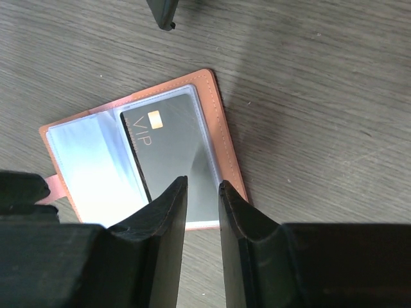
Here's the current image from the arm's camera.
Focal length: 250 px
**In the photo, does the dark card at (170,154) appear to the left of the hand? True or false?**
True

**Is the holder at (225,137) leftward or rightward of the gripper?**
Right

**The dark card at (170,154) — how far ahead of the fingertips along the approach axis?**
Roughly 2.7 cm

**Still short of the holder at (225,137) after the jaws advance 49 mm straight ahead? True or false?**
False

